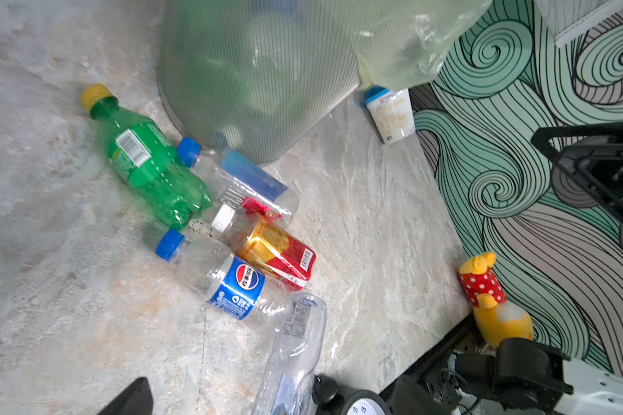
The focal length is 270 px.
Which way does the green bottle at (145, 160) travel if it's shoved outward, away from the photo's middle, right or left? left
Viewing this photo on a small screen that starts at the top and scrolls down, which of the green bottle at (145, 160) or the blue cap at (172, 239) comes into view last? the blue cap
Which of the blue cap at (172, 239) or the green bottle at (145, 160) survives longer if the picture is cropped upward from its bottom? the green bottle
